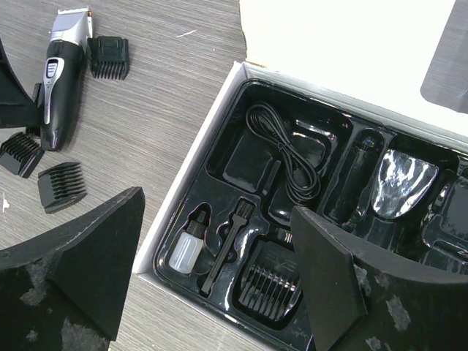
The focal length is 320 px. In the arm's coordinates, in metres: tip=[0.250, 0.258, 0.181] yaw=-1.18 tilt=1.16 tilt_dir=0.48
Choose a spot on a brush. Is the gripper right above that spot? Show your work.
Brush: pixel (229, 242)
Spot straight below the gripper: (243, 234)
Gap right in the picture ≈ -0.011 m
Gap up in the picture ≈ -0.006 m
Picture right, in the arm's axes = (cos(yaw), sin(yaw)) = (cos(-1.18), sin(-1.18)) = (0.381, -0.925)
Picture up, in the arm's axes = (-sin(yaw), cos(yaw)) = (0.925, 0.381)
Move = gap right * picture right + gap up * picture up = -0.011 * (0.381, -0.925) + (-0.006) * (0.925, 0.381) = (-0.010, 0.008) m
Goal = tip + move = (0.250, 0.258) + (-0.010, 0.008) = (0.240, 0.266) m
Distance to move = sqrt((-0.010)^2 + 0.008^2) = 0.013 m
Lined up (within 0.02 m)? 0.013 < 0.02, so yes
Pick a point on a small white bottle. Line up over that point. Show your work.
Small white bottle: pixel (183, 250)
Spot straight below the gripper: (243, 234)
Gap right in the picture ≈ -0.051 m
Gap up in the picture ≈ -0.013 m
Picture right, in the arm's axes = (cos(yaw), sin(yaw)) = (cos(-1.18), sin(-1.18)) = (0.381, -0.925)
Picture up, in the arm's axes = (-sin(yaw), cos(yaw)) = (0.925, 0.381)
Move = gap right * picture right + gap up * picture up = -0.051 * (0.381, -0.925) + (-0.013) * (0.925, 0.381) = (-0.031, 0.042) m
Goal = tip + move = (0.250, 0.258) + (-0.031, 0.042) = (0.219, 0.300) m
Distance to move = sqrt((-0.031)^2 + 0.042^2) = 0.052 m
Already lined up (within 0.02 m)? 0.052 >= 0.02, so no
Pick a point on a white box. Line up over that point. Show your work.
White box: pixel (345, 44)
Spot straight below the gripper: (243, 234)
Gap right in the picture ≈ 0.095 m
Gap up in the picture ≈ 0.162 m
Picture right, in the arm's axes = (cos(yaw), sin(yaw)) = (cos(-1.18), sin(-1.18)) = (0.381, -0.925)
Picture up, in the arm's axes = (-sin(yaw), cos(yaw)) = (0.925, 0.381)
Move = gap right * picture right + gap up * picture up = 0.095 * (0.381, -0.925) + 0.162 * (0.925, 0.381) = (0.186, -0.026) m
Goal = tip + move = (0.250, 0.258) + (0.186, -0.026) = (0.436, 0.232) m
Distance to move = sqrt(0.186^2 + (-0.026)^2) = 0.188 m
Already lined up (within 0.02 m)? 0.188 >= 0.02, so no
